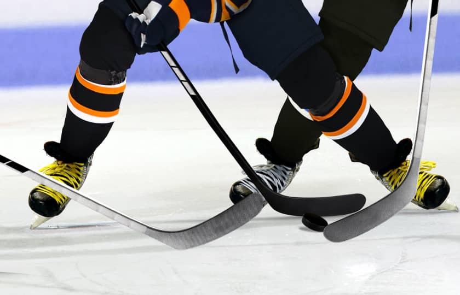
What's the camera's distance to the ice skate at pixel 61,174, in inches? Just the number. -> 125.0
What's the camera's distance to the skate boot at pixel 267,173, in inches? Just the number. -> 133.4
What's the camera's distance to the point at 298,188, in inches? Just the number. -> 140.5
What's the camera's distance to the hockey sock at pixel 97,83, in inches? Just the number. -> 121.3
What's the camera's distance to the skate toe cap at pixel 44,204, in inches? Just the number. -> 119.9
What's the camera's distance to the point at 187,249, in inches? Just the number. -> 112.0
